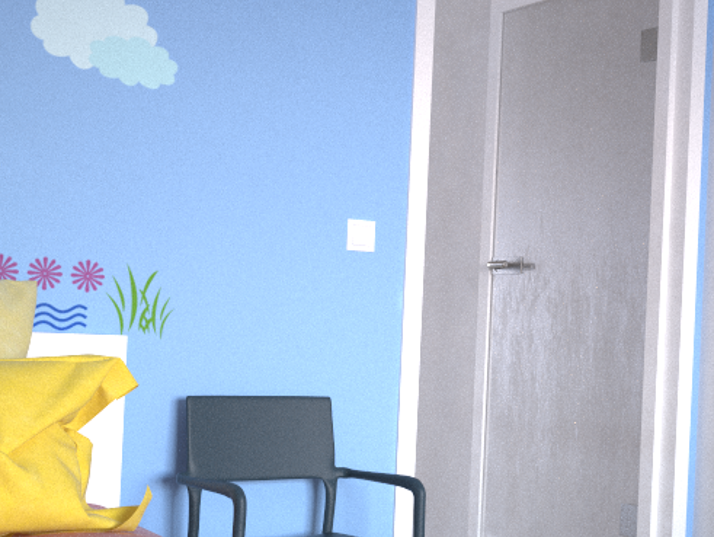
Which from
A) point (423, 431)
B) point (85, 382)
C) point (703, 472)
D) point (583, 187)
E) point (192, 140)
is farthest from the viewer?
point (423, 431)

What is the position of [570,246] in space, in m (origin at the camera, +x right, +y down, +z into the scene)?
(0.72, -0.07, 4.30)

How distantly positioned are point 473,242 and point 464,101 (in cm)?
58

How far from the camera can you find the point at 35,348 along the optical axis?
2878 mm

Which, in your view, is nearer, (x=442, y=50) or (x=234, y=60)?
(x=234, y=60)

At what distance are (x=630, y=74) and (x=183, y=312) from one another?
1.78m

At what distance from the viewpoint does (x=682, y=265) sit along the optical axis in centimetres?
387

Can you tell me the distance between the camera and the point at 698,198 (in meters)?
3.90

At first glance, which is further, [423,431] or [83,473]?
[423,431]

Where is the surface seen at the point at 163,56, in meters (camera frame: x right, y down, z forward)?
(-0.45, -0.50, 3.12)

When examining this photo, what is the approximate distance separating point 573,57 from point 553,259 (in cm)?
69

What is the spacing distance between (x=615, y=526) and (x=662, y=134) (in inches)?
49.0

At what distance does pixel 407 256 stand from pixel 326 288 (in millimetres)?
249

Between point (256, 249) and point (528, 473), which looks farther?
point (528, 473)

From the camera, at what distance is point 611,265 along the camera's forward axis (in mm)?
4121

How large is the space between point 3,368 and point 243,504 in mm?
621

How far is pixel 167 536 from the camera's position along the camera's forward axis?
3.10m

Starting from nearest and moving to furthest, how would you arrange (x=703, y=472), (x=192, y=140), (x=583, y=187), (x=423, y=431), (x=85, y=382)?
(x=85, y=382) < (x=192, y=140) < (x=703, y=472) < (x=583, y=187) < (x=423, y=431)

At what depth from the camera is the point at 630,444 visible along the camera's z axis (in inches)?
157

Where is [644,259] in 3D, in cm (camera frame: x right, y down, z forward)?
(90, -3, 399)

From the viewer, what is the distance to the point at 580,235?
4257 mm

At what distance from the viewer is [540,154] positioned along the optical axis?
4.46 m

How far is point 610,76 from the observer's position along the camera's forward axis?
4.19 metres
